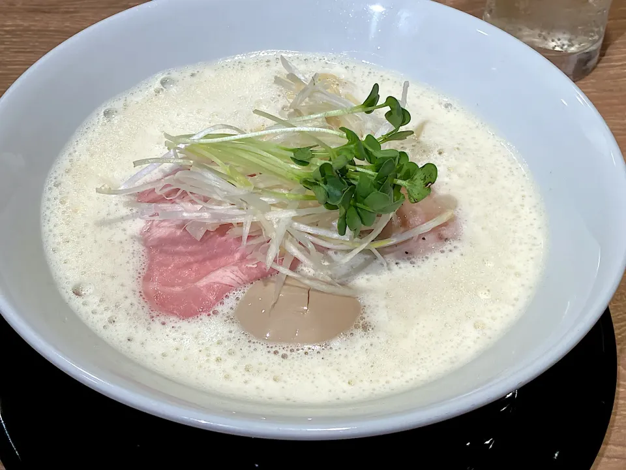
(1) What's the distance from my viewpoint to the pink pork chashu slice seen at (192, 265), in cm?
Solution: 30.7 centimeters
